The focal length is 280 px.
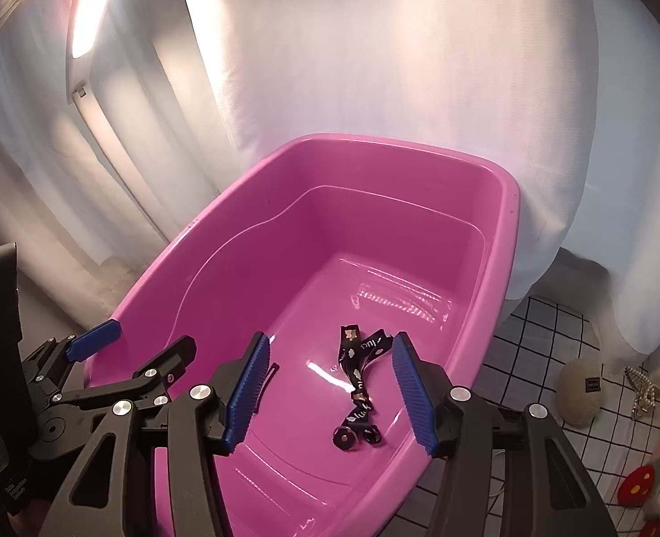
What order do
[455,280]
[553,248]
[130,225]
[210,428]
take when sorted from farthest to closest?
[130,225] → [455,280] → [553,248] → [210,428]

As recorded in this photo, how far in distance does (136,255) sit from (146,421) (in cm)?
44.5

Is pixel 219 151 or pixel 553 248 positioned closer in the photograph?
pixel 553 248

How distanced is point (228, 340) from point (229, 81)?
0.27 m

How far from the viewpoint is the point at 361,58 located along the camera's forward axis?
211 millimetres

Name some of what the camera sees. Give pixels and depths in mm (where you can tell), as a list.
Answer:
- beige egg-shaped pouch (579,382)
- black printed lanyard strap (359,373): 283 mm
- pearl clip (642,385)
- pink plastic tub (509,239): 143 mm

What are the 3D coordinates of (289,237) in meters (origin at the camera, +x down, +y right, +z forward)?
(-0.037, -0.048, 0.326)

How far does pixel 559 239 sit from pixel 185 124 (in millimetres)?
515

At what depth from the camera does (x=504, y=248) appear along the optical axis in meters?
0.14

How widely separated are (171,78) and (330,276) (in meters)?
0.36

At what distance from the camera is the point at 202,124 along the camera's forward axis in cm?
33.5

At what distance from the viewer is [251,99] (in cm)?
22.0

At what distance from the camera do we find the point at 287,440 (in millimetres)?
261

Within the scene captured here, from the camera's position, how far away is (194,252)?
236mm

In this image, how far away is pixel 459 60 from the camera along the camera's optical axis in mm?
145

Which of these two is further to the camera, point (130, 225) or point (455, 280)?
point (130, 225)

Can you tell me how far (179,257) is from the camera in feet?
0.73

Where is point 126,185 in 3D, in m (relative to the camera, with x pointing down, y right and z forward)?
(-0.121, -0.294, 0.310)
